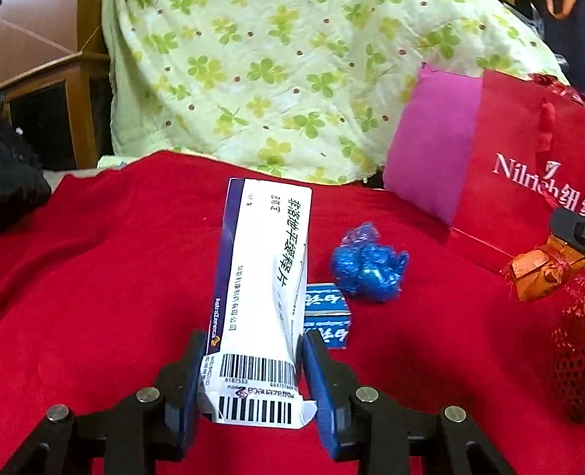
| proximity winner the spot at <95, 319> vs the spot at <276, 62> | The spot at <95, 319> |
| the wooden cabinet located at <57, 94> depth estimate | 25.5 inches |
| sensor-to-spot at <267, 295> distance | 4.6 inches |
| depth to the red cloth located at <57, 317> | 11.6 inches |
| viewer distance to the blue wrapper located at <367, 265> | 13.7 inches |
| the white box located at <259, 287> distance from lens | 4.7 inches |
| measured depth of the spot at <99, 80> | 30.1 inches |
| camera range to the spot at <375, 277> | 13.5 inches |
